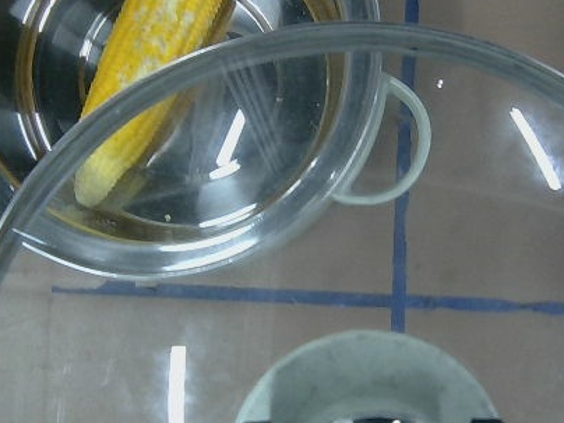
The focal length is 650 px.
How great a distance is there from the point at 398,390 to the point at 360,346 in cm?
1.4

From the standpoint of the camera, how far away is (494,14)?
46.5 centimetres

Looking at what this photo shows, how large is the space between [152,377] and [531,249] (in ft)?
0.950

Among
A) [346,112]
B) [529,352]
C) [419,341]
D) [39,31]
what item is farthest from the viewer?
[529,352]

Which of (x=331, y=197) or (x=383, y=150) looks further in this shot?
(x=383, y=150)

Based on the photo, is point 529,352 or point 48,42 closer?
point 48,42

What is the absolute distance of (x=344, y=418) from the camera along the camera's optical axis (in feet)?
0.475

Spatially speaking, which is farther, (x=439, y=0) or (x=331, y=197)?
(x=439, y=0)

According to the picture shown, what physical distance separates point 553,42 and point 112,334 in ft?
1.257

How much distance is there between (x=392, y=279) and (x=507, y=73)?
0.286m

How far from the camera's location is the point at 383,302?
46.7 centimetres

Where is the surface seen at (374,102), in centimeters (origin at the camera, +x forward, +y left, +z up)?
(34.3, -4.9, 5.8)

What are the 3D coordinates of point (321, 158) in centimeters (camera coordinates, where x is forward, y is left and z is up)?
(34.3, -2.1, 2.8)

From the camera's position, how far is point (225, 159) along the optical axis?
417mm

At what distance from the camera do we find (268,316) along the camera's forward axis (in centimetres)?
47.0

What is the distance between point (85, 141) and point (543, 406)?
0.399 metres

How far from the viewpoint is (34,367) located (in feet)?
1.561

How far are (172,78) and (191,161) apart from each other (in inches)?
8.30

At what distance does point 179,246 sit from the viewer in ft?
1.077

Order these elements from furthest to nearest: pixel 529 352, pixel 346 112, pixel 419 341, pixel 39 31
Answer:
pixel 529 352
pixel 39 31
pixel 346 112
pixel 419 341

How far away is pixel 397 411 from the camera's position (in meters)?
0.146

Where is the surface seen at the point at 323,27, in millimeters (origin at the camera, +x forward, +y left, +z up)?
(194, -12, 55)

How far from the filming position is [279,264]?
470mm
